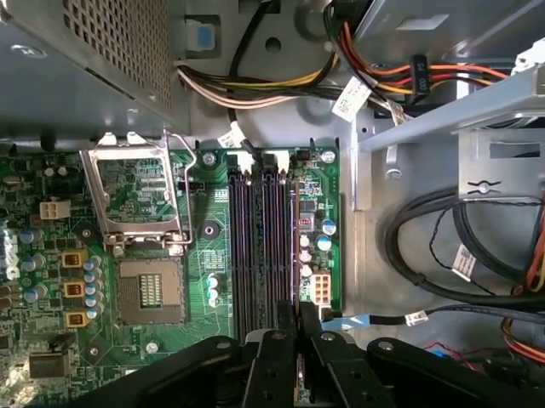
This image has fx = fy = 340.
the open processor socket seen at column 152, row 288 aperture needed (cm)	4.0
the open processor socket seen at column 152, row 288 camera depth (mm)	208
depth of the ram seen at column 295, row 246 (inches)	7.9
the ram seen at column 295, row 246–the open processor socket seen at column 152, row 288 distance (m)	0.093
